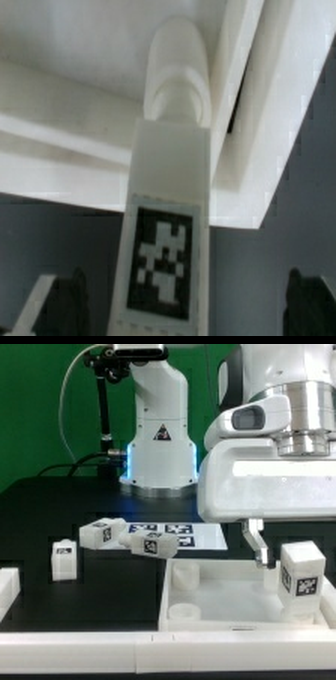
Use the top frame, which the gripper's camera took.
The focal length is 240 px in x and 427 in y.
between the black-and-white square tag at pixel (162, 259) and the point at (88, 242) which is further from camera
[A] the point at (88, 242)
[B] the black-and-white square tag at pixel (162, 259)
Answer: [A] the point at (88, 242)
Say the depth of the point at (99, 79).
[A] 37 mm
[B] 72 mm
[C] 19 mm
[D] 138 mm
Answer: [D] 138 mm
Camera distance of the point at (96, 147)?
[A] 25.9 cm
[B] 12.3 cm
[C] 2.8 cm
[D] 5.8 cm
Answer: [B] 12.3 cm
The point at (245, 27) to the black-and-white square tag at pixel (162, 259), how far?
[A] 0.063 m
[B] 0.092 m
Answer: [A] 0.063 m
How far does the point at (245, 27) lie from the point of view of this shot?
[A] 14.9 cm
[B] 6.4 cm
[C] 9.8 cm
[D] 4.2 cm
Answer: [C] 9.8 cm
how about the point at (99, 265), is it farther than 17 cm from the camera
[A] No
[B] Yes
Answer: [B] Yes
